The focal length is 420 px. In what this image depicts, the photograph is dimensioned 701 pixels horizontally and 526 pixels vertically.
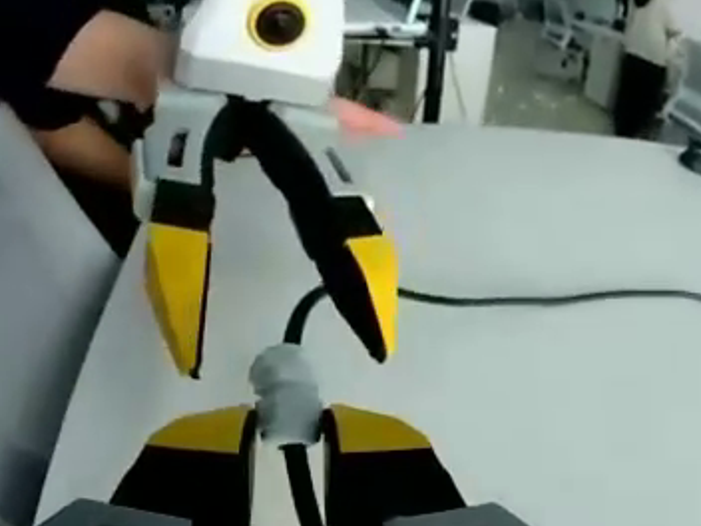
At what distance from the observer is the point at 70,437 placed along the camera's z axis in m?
0.204

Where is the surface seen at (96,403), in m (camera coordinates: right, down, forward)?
(-0.156, 0.097, 0.226)

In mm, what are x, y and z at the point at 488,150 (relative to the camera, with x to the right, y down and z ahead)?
(201, -151, 565)

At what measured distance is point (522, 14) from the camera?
4363mm

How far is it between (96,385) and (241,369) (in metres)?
0.100

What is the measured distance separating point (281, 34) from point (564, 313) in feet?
1.003

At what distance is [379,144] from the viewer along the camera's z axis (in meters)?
0.549

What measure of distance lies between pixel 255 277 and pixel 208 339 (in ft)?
0.237

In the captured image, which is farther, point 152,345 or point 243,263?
point 243,263

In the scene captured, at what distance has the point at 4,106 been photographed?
0.808 ft

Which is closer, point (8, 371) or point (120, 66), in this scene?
point (8, 371)

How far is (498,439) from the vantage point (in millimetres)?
242

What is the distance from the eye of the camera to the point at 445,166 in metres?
0.513

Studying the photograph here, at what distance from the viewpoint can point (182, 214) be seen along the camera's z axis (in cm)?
13.5

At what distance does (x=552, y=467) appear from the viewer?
0.224 m

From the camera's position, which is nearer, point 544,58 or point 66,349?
point 66,349

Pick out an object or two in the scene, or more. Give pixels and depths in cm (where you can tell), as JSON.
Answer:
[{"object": "cable", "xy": [552, 299]}, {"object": "gland", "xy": [289, 395], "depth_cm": 11.2}]

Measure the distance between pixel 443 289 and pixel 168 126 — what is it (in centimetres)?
25.4
